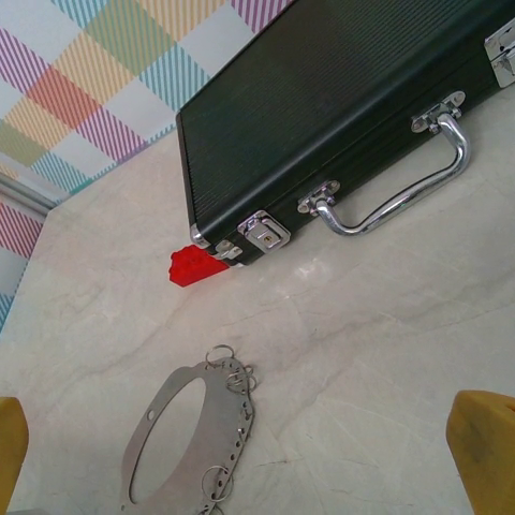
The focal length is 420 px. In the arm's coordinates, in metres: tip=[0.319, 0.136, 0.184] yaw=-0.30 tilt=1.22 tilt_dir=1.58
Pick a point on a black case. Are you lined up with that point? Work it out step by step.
Black case: at (341, 97)
Going straight down, the gripper lands at: (472, 500)
Gap right in the image ≈ 0.014 m (measured parallel to the ground, though from here the point appears left of the landing spot)
Gap up in the image ≈ 0.232 m
Image right, in the arm's axes = (cos(yaw), sin(yaw)) = (cos(-0.30), sin(-0.30)) = (0.955, -0.296)
Image up, in the arm's axes = (-sin(yaw), cos(yaw)) = (0.296, 0.955)
Move = gap right × image right + gap up × image up = 0.014 × (0.955, -0.296) + 0.232 × (0.296, 0.955) = (0.082, 0.217) m
Goal = tip + move = (0.319, 0.136) + (0.082, 0.217) = (0.401, 0.353) m
Distance to move = √(0.082² + 0.217²) = 0.232 m
Lined up (within 0.02 m)? 0.232 ≥ 0.02, so no
